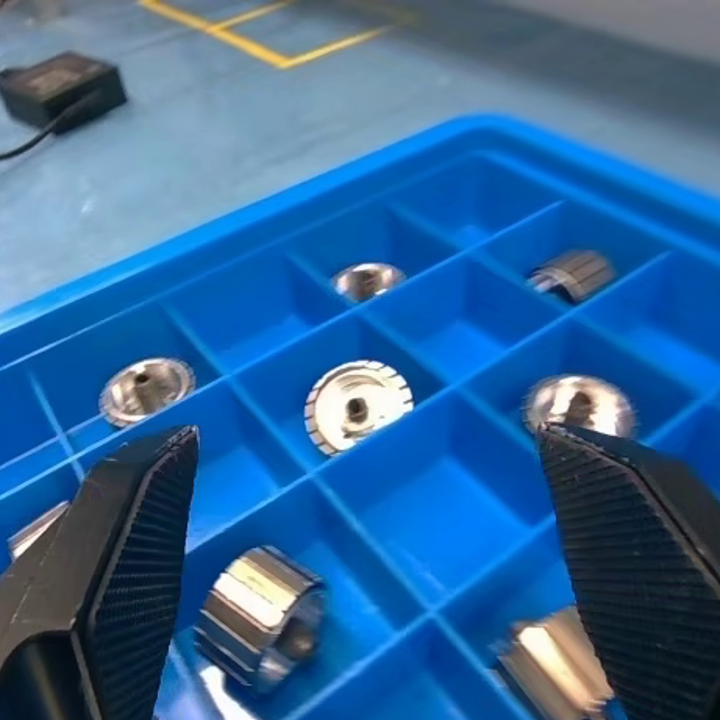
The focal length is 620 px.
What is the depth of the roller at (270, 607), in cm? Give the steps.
Actual size ≈ 3.3 cm
Edge pixels: (226, 673), (298, 567)
Size in the image = √((298 - 226)² + (673 - 567)²) = 128 px
Distance from the camera = focal length · actual size / size in the image = 620 · 3.3 / 128 = 16.0 cm
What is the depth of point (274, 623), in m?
0.16
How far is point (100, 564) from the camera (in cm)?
6.5
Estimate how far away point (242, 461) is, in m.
0.22
